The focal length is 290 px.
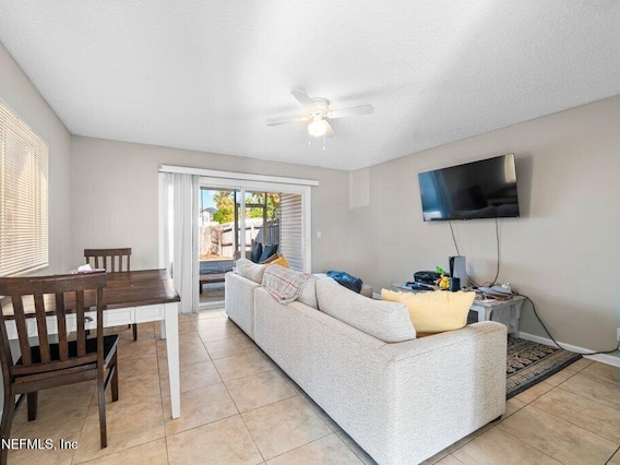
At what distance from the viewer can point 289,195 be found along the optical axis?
5.35 meters

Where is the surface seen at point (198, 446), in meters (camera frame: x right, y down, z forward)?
(-0.62, 1.18, 1.57)

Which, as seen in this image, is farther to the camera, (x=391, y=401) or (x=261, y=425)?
(x=261, y=425)

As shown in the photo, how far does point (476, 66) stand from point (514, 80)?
47 centimetres

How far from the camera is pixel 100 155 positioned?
368cm

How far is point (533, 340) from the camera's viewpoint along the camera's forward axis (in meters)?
3.17

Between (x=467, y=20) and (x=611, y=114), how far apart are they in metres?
2.06

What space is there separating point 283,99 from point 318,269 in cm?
336

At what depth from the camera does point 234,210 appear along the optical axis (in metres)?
4.76

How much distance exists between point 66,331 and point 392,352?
1.61m

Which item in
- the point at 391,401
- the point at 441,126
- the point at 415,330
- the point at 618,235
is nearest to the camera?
the point at 391,401

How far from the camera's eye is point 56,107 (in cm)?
279

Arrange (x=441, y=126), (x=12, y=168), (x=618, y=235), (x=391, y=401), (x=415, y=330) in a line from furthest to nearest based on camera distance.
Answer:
(x=441, y=126), (x=618, y=235), (x=12, y=168), (x=415, y=330), (x=391, y=401)

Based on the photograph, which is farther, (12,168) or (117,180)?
(117,180)

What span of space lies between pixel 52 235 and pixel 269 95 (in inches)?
101

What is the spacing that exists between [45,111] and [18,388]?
2527 millimetres

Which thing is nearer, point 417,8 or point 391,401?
point 391,401

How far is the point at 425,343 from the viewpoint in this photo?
56.3 inches

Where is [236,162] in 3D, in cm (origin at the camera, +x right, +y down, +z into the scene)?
(-118, -112, 457)

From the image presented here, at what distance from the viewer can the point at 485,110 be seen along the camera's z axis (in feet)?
9.62

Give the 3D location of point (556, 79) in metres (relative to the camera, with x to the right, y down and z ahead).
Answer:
(1.96, -1.22, 2.34)

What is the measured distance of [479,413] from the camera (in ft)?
5.42

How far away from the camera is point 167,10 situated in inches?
62.4
